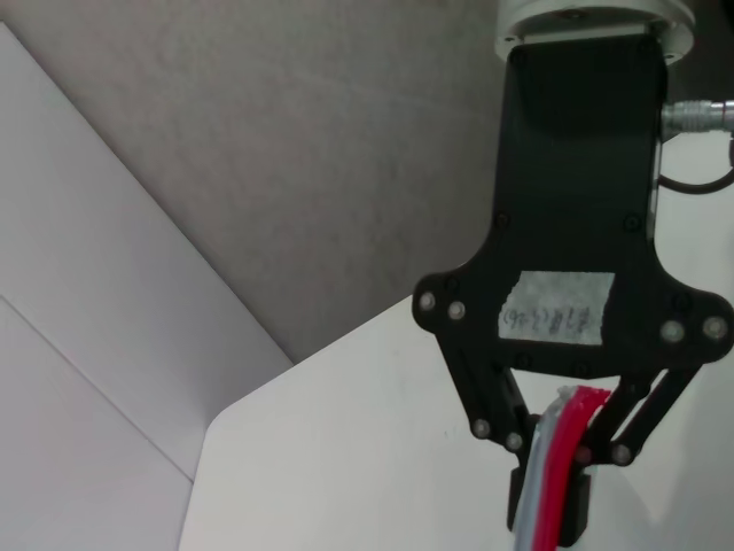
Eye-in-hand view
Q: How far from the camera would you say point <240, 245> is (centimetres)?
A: 99.8 centimetres
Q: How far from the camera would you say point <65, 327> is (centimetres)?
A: 64.7 centimetres
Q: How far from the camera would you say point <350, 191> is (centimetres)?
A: 95.5 centimetres
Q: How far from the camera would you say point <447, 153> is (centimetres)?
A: 93.0 centimetres
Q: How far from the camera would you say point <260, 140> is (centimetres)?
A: 91.6 centimetres
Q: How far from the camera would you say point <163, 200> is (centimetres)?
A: 96.0 centimetres
